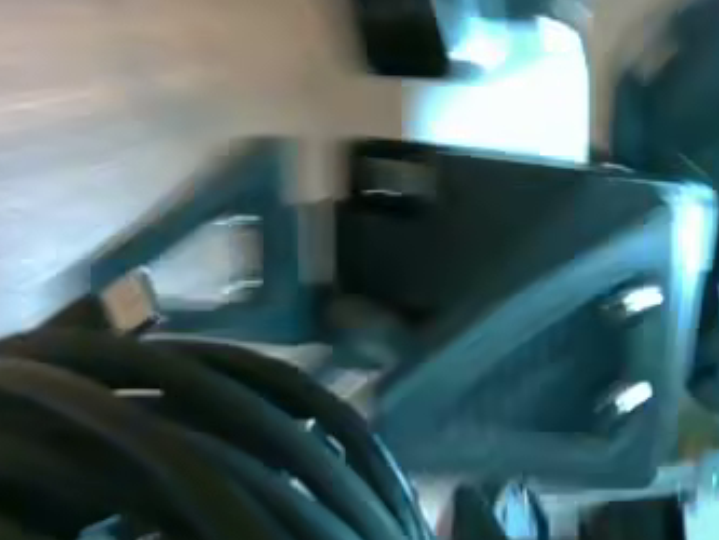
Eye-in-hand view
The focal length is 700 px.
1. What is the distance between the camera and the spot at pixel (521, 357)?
Depth: 12.6 cm.
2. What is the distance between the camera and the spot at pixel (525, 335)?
Depth: 12.5 cm.
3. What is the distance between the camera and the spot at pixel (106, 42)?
Depth: 35.1 cm.
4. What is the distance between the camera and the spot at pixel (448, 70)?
Depth: 17.7 cm.
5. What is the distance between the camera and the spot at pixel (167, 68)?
Depth: 38.2 cm.
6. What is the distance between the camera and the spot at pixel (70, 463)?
Depth: 9.2 cm.
